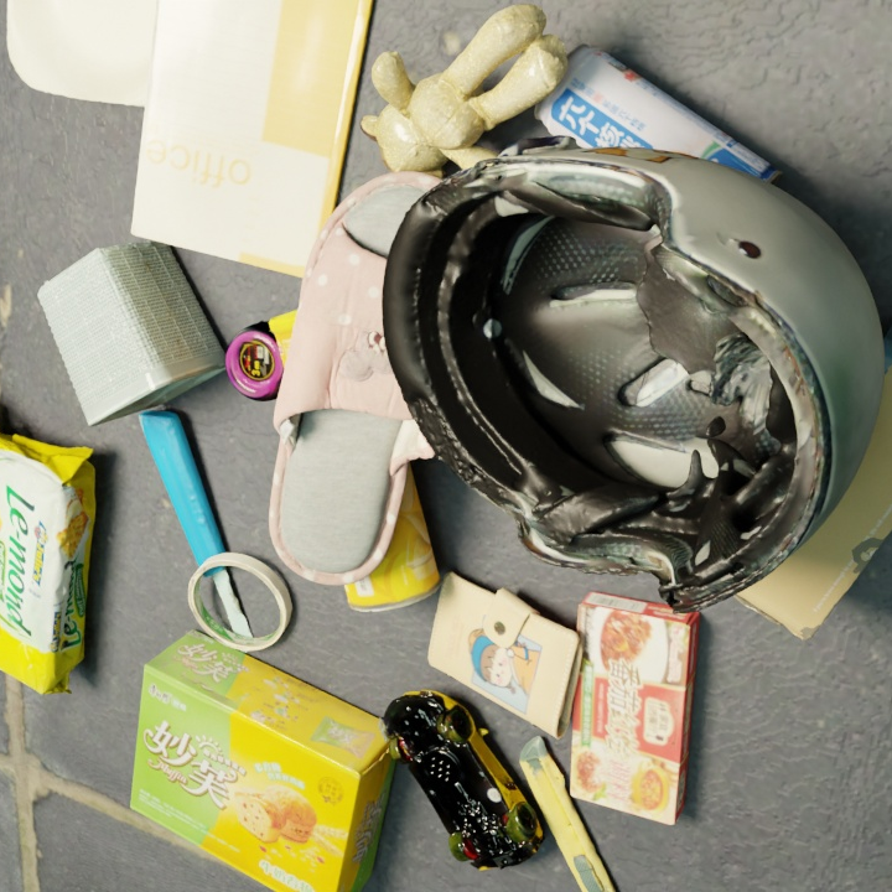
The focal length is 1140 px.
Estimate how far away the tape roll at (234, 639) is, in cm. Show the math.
Edges: (187, 603), (293, 604)
Real size across the line of sight ≈ 8.5 cm
Size in the image = sqrt((293 - 187)^2 + (604 - 603)^2) = 106 px
Distance from the camera = focal length * real size / size in the image = 1140 * 8.5 / 106 = 91.4 cm
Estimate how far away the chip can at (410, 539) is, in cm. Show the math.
Edges: (293, 311), (380, 612)
Real size across the line of sight ≈ 21.8 cm
Size in the image = sqrt((380 - 293)^2 + (612 - 311)^2) = 313 px
Distance from the camera = focal length * real size / size in the image = 1140 * 21.8 / 313 = 79.4 cm
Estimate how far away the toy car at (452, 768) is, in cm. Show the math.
Edges: (410, 692), (514, 865)
Real size across the line of sight ≈ 15.1 cm
Size in the image = sqrt((514 - 410)^2 + (865 - 692)^2) = 202 px
Distance from the camera = focal length * real size / size in the image = 1140 * 15.1 / 202 = 85.2 cm
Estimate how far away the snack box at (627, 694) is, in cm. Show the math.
Edges: (638, 599), (621, 811)
Real size across the line of sight ≈ 14.5 cm
Size in the image = sqrt((638 - 621)^2 + (811 - 599)^2) = 213 px
Distance from the camera = focal length * real size / size in the image = 1140 * 14.5 / 213 = 77.6 cm
